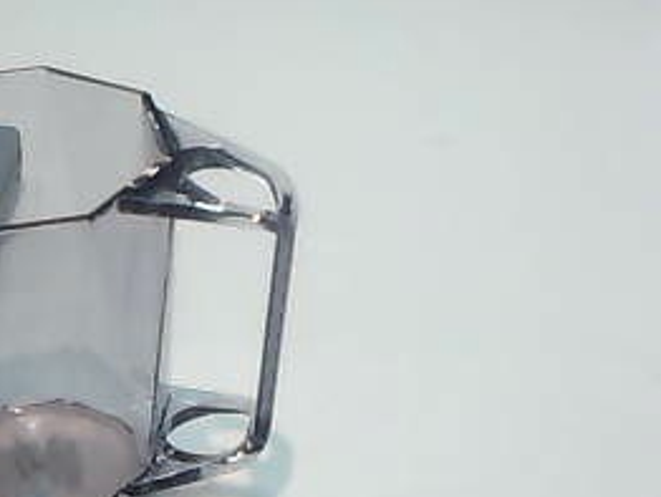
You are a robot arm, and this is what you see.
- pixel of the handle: [228, 311]
